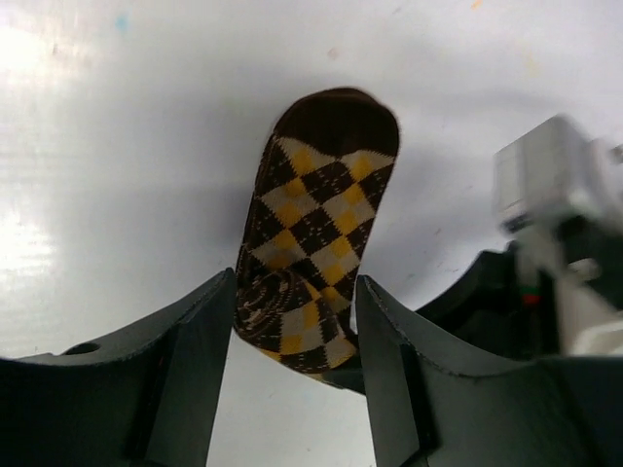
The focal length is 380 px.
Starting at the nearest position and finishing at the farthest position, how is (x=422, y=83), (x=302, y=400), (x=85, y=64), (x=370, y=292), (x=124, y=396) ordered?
1. (x=124, y=396)
2. (x=370, y=292)
3. (x=85, y=64)
4. (x=422, y=83)
5. (x=302, y=400)

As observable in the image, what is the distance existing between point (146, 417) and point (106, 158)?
0.464 feet

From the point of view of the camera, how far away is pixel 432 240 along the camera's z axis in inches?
11.22

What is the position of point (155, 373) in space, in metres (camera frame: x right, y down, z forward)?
(-0.030, 0.027, 0.074)

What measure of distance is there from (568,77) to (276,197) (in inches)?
10.15

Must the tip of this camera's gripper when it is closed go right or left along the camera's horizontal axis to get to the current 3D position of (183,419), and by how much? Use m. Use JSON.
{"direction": "left", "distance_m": 0.024}

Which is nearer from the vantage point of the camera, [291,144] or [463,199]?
[291,144]

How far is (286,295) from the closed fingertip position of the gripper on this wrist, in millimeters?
52

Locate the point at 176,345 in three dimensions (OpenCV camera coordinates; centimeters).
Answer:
(-3.0, 2.5, 8.5)

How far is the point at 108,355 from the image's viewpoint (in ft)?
0.23

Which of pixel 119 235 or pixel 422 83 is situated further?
pixel 422 83

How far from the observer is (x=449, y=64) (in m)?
0.24

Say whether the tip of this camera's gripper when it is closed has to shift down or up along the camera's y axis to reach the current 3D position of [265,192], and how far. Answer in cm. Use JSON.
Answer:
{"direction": "up", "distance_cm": 4.2}

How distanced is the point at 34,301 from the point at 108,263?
0.04 meters

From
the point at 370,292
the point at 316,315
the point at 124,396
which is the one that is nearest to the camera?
the point at 124,396

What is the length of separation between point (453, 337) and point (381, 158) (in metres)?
0.16

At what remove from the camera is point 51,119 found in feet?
0.53

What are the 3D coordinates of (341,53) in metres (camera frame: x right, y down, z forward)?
(0.017, -0.101, 0.209)

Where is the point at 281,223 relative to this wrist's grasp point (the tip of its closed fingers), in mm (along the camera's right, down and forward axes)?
(-10, -25, 68)

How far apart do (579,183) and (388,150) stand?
0.14 metres

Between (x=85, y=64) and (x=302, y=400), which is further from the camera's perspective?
(x=302, y=400)

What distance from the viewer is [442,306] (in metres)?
0.18

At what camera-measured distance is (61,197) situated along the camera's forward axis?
0.17 m

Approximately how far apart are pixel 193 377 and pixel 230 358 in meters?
0.15

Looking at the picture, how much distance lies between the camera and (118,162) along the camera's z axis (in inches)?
7.01

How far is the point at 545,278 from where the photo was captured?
14.7 cm

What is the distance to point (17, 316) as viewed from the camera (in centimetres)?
18.0
